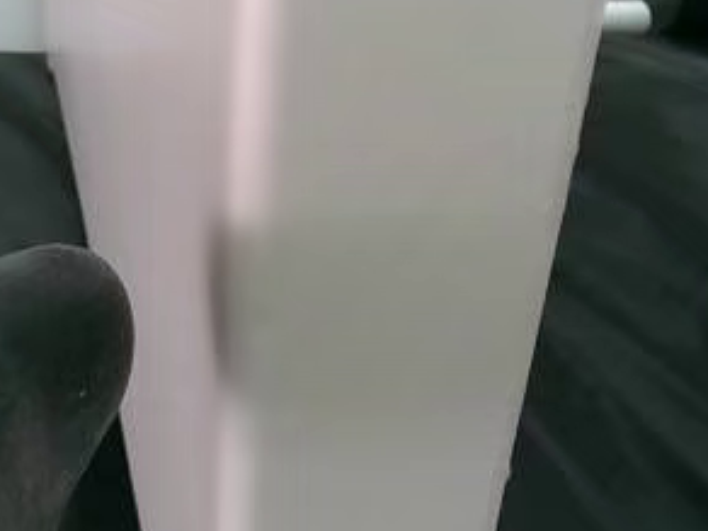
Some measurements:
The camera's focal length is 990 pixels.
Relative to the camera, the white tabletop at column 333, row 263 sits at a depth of 10.1 cm.
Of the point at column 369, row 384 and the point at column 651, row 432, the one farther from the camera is the point at column 651, row 432.
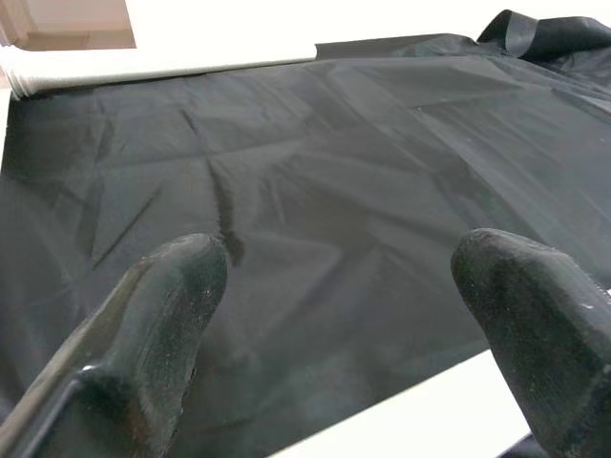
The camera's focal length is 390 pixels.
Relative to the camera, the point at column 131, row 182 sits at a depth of 28.6 cm.
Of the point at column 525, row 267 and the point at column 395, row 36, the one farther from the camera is the point at column 395, row 36.
